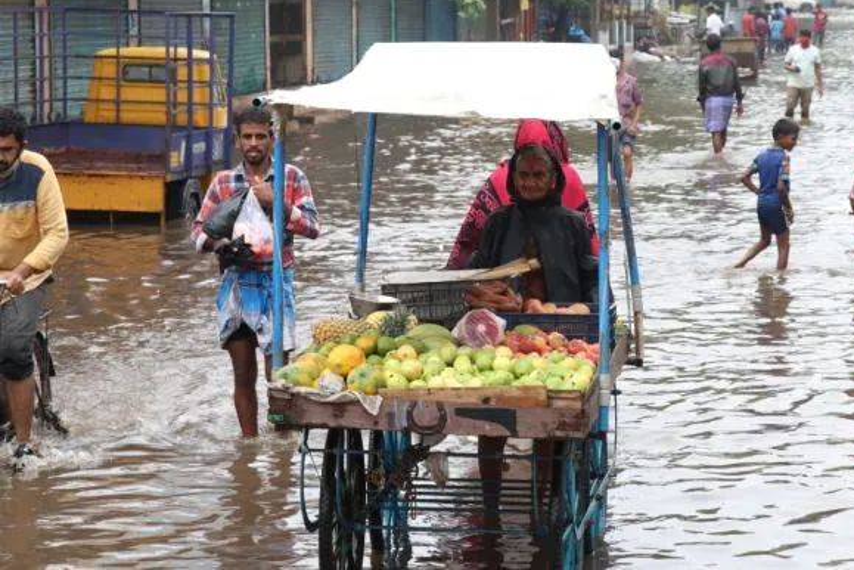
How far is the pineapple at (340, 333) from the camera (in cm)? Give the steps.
Endpoints: (311, 333), (369, 326)
Physical span ≈ 19.4 cm
Span in the image = √((369 - 311)² + (333 - 326)²) = 58 px
Focal length ≈ 1760 px
Distance from the camera = focal length × physical span / span in the image = 1760 × 19.4 / 58 = 588.7 cm
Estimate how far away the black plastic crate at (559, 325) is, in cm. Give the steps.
Endpoints: (506, 327), (614, 323)
Physical span ≈ 37.1 cm
Span in the image = √((614 - 506)² + (327 - 323)²) = 108 px
Distance from the camera = focal length × physical span / span in the image = 1760 × 37.1 / 108 = 604.6 cm
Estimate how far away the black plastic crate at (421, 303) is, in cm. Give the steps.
Endpoints: (380, 289), (468, 289)
Physical span ≈ 31.4 cm
Span in the image = 468 - 380 = 88 px
Distance from the camera = focal length × physical span / span in the image = 1760 × 31.4 / 88 = 628.0 cm
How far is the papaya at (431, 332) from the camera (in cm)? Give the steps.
Endpoints: (404, 335), (452, 337)
Physical span ≈ 15.6 cm
Span in the image = √((452 - 404)² + (337 - 335)²) = 48 px
Distance from the camera = focal length × physical span / span in the image = 1760 × 15.6 / 48 = 572.0 cm
